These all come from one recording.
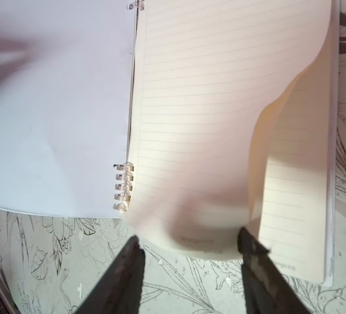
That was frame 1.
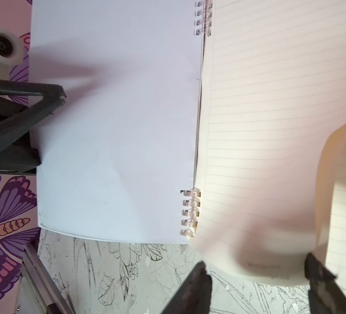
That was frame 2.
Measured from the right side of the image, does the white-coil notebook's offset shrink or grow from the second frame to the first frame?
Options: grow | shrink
grow
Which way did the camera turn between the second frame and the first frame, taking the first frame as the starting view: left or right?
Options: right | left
left
